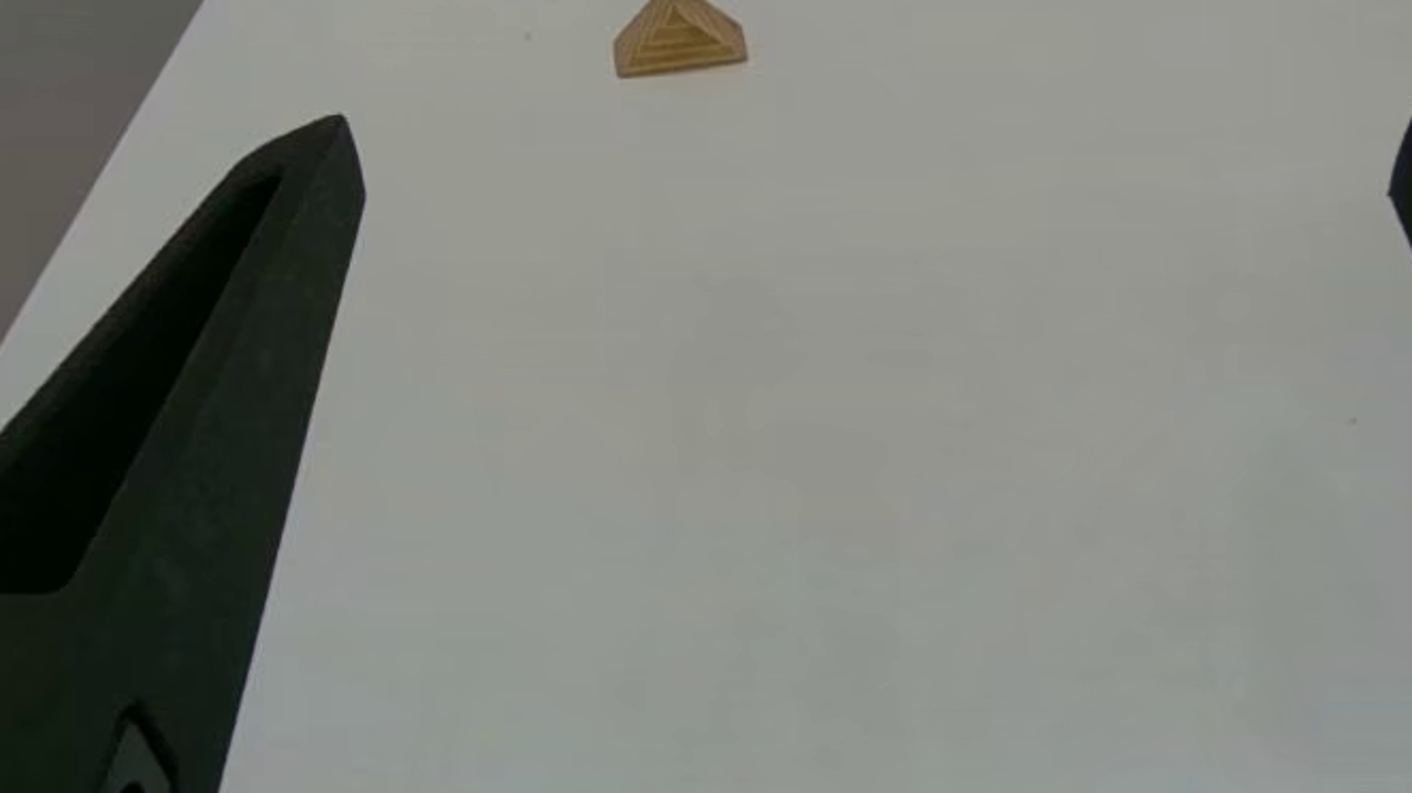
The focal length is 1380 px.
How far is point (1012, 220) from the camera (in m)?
0.43
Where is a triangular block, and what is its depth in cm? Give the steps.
Pixel: (679, 33)
Edges: (617, 34), (731, 18)
Size in pixels = sqrt((731 - 617)^2 + (34 - 18)^2) = 115 px
Physical size ≈ 4.3 cm
Distance from the camera = focal length * physical size / size in pixels = 1380 * 4.3 / 115 = 51.6 cm
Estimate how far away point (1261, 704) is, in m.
0.30
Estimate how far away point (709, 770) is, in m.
0.30
